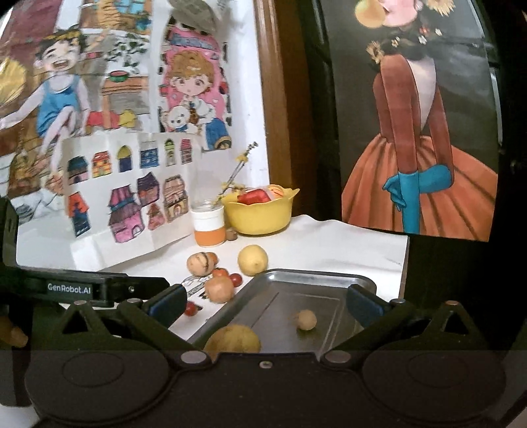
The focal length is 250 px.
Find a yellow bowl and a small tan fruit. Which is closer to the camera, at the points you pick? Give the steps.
Yellow bowl: at (260, 212), depth ~ 58.0 cm
Small tan fruit: at (306, 319), depth ~ 28.7 cm
Depths: 28.7 < 58.0
Closer to the camera: small tan fruit
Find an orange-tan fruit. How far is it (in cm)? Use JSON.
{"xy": [219, 289], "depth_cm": 35.2}
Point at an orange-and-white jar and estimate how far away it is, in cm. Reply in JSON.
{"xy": [210, 227], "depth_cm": 57.2}
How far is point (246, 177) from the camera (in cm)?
78.1
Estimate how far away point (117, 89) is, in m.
0.375
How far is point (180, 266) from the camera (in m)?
0.498
